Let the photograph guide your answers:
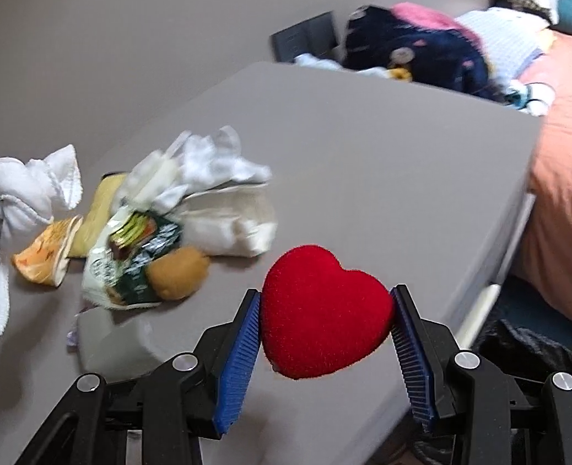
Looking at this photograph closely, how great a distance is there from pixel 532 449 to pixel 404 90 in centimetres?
40.1

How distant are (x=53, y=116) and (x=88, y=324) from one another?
0.345 metres

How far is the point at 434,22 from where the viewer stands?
55.9 cm

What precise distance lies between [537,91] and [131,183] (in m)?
0.917

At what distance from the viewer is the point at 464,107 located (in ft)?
1.044

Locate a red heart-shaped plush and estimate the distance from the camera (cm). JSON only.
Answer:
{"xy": [324, 311], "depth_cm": 10.6}

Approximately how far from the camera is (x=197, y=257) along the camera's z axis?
241 millimetres

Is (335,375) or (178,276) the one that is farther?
(178,276)

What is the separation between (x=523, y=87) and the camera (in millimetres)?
623

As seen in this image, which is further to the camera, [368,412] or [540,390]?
[368,412]

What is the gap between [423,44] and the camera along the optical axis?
50.2 centimetres

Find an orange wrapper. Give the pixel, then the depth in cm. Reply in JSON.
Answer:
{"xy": [46, 256], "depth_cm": 31.1}

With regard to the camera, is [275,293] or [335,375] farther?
[335,375]

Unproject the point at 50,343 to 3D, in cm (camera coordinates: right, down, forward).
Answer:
(-22.6, 10.6, 25.1)

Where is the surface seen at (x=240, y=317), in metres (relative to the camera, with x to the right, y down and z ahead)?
(-0.014, 0.027, 0.103)

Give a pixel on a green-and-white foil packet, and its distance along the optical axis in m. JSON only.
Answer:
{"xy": [134, 261], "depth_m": 0.248}

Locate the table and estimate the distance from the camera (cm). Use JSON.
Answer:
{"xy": [382, 151], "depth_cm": 30.2}

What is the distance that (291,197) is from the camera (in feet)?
0.956

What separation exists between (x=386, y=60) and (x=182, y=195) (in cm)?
47.2

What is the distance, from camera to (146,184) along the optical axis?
0.312m

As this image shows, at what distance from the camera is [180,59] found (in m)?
0.482
